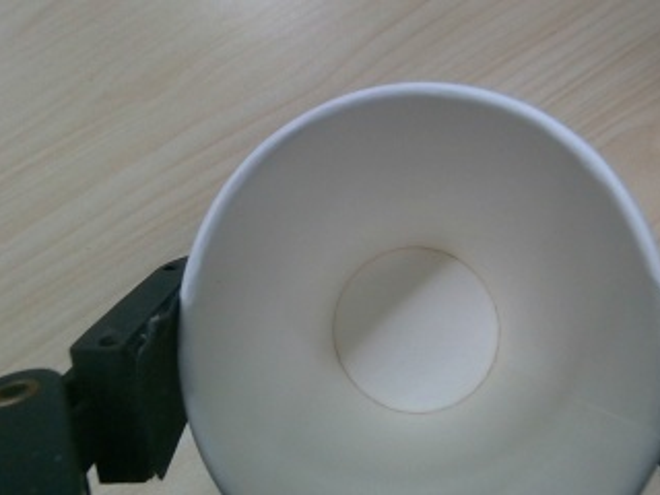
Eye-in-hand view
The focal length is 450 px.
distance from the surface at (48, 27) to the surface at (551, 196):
26 centimetres
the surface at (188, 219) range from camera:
19 centimetres
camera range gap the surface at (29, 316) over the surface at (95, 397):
11 centimetres
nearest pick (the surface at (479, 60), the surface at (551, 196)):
the surface at (551, 196)
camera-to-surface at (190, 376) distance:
8 centimetres
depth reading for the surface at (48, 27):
23 centimetres
